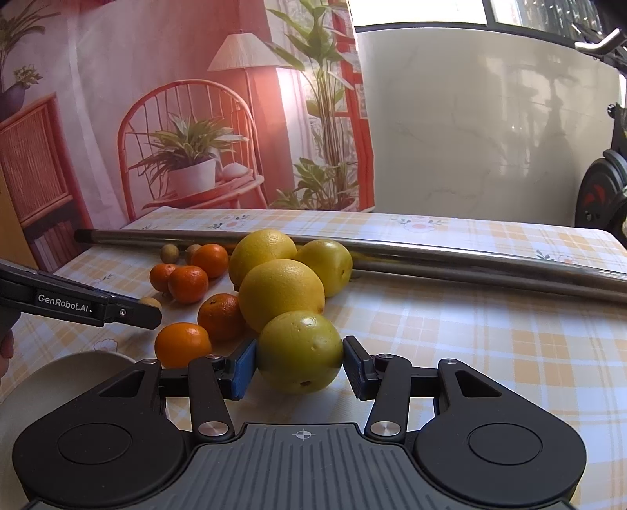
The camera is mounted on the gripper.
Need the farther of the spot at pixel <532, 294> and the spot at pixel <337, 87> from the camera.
the spot at pixel <337, 87>

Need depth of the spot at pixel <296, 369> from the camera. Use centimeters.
12.0 centimetres

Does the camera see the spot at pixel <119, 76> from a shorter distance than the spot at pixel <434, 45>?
yes

